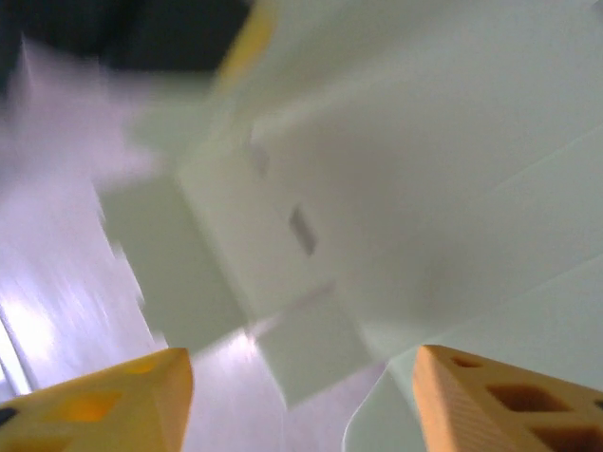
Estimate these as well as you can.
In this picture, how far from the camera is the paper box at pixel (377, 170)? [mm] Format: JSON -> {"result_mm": 169}
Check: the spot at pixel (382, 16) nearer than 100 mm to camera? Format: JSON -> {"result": false}
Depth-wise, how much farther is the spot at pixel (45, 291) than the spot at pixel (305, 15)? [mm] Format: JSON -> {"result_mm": 54}
